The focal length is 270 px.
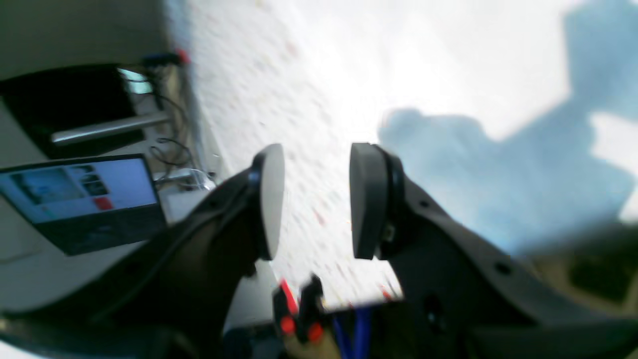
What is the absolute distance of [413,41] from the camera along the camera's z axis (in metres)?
0.148

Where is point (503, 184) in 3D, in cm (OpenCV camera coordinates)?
(8.7, 0.1, 13.0)

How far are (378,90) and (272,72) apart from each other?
0.536ft

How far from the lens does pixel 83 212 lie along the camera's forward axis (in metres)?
1.007

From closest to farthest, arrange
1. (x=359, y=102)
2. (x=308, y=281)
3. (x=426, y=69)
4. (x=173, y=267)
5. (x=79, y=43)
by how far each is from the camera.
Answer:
(x=173, y=267) → (x=426, y=69) → (x=359, y=102) → (x=308, y=281) → (x=79, y=43)

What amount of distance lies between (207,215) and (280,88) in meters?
0.246

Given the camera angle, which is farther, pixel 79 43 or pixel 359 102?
pixel 79 43

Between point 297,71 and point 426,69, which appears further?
point 297,71

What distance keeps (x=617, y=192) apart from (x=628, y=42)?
0.052m

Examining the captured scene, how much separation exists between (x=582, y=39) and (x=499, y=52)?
0.028 meters

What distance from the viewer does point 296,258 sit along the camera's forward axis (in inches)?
16.34

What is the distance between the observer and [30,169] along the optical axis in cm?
78.7

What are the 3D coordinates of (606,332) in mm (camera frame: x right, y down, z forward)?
(43, 23, 40)

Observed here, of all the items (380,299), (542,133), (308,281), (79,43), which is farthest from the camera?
(79,43)

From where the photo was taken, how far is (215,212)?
80mm

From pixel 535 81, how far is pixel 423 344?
10.8 cm

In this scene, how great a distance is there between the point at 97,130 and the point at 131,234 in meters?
0.475

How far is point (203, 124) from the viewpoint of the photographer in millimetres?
714

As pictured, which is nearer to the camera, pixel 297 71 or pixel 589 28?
pixel 589 28

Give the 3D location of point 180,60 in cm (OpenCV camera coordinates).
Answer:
(-37.5, -31.7, 70.2)

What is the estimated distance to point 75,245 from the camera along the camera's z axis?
3.856 ft

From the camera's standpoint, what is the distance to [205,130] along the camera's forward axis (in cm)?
72.3

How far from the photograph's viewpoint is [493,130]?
127mm
